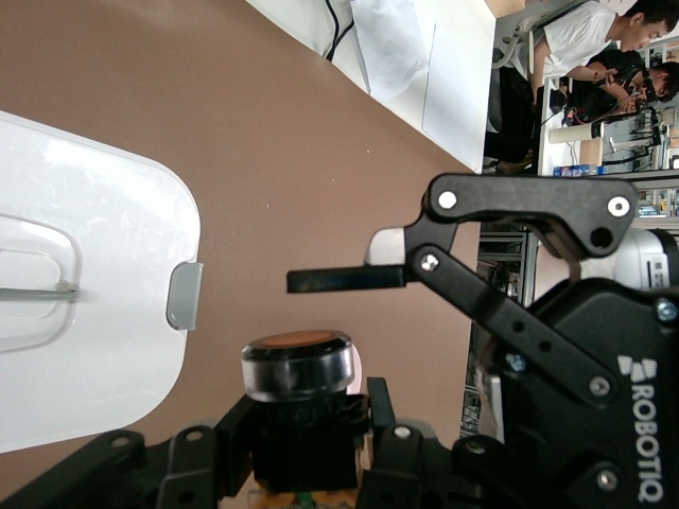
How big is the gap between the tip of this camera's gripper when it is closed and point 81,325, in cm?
25.1

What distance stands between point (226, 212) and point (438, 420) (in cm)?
87.7

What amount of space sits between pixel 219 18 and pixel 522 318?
2.016 ft

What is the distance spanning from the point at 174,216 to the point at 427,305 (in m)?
0.806

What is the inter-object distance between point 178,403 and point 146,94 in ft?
1.307

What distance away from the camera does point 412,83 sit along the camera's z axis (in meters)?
0.985

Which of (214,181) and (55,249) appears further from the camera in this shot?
(214,181)

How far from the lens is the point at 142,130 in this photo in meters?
0.499

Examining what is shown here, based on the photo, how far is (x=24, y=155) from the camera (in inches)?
11.49

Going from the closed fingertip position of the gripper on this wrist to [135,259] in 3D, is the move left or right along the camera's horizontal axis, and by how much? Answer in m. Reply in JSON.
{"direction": "left", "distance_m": 0.168}

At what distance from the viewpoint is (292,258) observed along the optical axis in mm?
700

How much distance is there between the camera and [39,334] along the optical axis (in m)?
0.301

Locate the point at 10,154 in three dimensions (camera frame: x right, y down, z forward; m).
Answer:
(-0.233, -0.073, 0.285)

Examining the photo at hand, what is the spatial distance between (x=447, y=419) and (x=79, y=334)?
3.573 ft

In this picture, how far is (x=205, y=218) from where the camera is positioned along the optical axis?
569mm

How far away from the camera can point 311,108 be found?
2.359 feet

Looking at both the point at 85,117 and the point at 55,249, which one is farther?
the point at 85,117

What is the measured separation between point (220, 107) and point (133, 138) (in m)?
0.138

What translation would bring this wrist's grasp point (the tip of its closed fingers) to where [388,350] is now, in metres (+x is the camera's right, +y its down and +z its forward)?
(0.116, 0.147, 0.778)

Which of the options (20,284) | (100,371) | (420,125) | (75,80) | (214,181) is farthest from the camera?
(420,125)

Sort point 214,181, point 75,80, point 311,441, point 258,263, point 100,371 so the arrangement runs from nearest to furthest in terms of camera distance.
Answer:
1. point 311,441
2. point 100,371
3. point 75,80
4. point 214,181
5. point 258,263

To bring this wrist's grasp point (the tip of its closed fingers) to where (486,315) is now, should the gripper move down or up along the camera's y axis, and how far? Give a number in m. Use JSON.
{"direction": "up", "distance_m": 0.044}

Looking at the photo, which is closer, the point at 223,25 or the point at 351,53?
the point at 223,25

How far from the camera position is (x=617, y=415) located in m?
0.119

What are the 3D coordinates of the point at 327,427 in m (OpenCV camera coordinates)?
(-0.005, 0.050, 0.121)

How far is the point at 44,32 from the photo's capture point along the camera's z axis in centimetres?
42.1

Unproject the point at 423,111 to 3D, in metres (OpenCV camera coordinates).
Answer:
(0.203, -0.370, 1.029)
